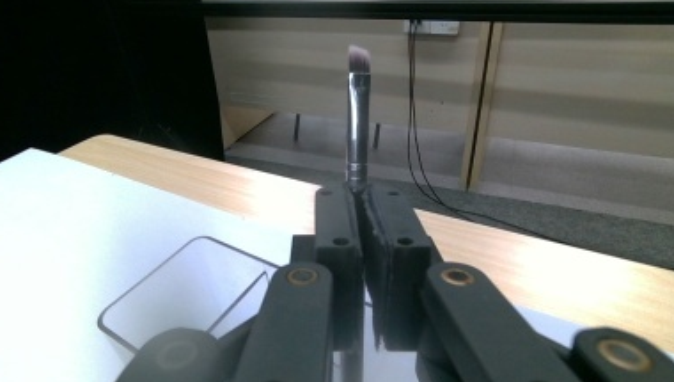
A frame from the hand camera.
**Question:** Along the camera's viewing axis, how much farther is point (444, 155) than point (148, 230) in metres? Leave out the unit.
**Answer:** 1.31

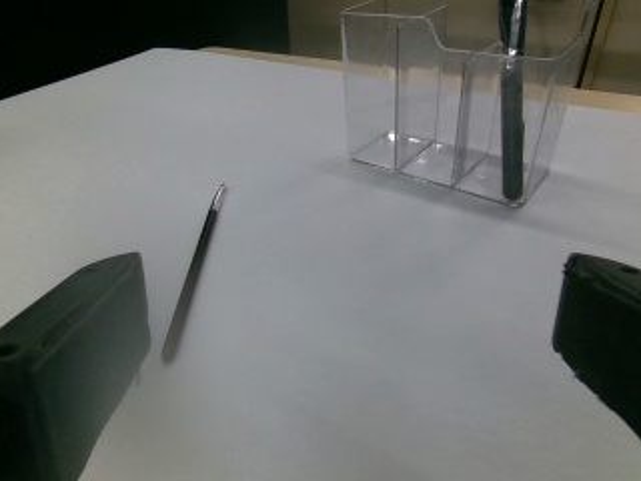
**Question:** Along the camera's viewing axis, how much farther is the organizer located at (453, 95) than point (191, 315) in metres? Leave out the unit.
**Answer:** 0.03

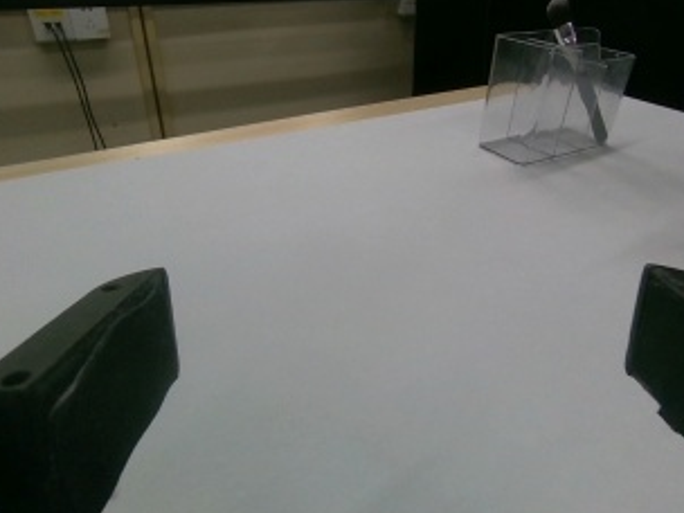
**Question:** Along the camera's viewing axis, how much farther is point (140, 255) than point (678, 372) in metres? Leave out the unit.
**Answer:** 0.22

